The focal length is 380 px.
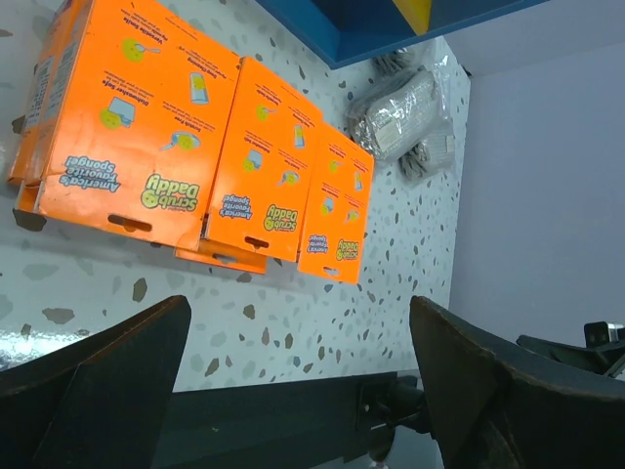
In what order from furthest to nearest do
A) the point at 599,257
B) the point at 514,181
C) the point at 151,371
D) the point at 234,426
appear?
the point at 514,181 → the point at 599,257 → the point at 234,426 → the point at 151,371

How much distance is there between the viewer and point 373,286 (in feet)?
2.03

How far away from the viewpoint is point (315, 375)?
0.51m

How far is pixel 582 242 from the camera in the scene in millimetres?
771

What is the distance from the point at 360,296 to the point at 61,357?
20.64 inches

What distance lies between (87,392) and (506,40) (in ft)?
3.31

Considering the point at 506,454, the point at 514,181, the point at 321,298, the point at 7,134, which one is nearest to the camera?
the point at 506,454

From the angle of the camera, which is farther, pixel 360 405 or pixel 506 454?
pixel 360 405

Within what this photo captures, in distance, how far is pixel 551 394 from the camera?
2.36 inches

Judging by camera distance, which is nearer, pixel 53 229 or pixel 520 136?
pixel 53 229

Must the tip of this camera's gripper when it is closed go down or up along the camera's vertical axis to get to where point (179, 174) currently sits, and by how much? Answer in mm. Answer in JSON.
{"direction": "up", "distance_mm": 68}

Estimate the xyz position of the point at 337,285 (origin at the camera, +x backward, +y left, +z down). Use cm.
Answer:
(-54.4, -2.6, 6.9)

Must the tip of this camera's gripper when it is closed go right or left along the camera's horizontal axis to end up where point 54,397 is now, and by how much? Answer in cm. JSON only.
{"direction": "left", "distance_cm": 4.2}

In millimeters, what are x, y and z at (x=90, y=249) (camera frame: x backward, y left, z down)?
(-294, 178, 9)

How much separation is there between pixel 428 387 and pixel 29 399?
0.11m

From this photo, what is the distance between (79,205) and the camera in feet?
0.70

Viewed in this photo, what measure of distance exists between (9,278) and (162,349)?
21.0 centimetres

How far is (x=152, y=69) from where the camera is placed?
0.24 m

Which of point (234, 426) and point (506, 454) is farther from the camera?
point (234, 426)

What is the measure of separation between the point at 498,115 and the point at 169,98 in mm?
897

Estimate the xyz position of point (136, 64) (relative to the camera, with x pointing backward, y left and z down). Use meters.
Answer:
(-0.234, 0.114, -0.107)

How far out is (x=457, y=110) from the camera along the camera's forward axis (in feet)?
2.95

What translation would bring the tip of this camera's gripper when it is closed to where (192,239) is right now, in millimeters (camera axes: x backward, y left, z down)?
(-122, 81, -23)

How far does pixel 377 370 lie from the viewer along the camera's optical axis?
0.64m

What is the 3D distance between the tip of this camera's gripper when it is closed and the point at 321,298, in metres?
0.37

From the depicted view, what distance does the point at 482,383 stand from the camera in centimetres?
8.4

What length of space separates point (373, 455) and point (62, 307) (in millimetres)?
529
